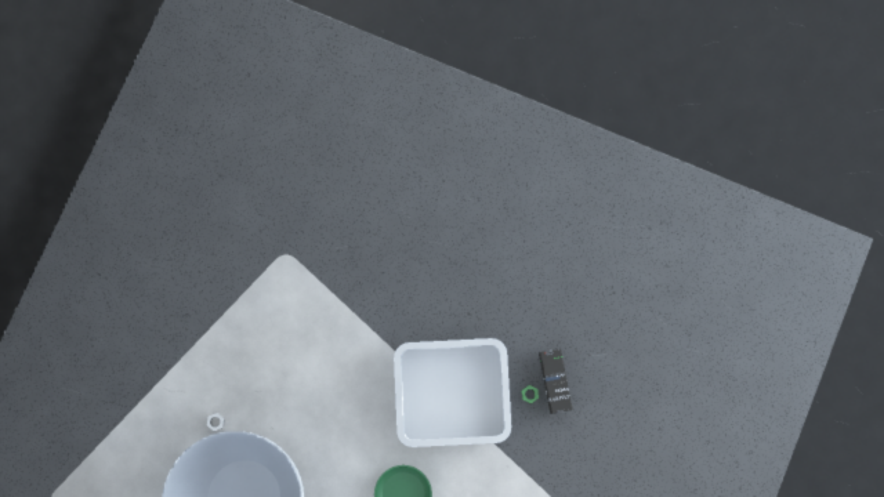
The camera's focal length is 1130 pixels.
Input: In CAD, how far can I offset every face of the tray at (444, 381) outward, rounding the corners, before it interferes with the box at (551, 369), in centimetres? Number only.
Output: 3.4
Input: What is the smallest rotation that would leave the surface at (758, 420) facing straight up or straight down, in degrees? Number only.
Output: 0
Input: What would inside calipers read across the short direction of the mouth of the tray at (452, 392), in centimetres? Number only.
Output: 9.1
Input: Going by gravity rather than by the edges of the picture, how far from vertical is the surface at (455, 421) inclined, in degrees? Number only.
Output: 90
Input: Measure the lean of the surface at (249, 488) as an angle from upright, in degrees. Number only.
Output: 90
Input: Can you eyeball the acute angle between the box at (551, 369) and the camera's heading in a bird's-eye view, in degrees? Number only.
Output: 7
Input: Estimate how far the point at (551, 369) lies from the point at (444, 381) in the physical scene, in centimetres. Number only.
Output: 11.1
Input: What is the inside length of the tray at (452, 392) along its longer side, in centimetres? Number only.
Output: 10.1
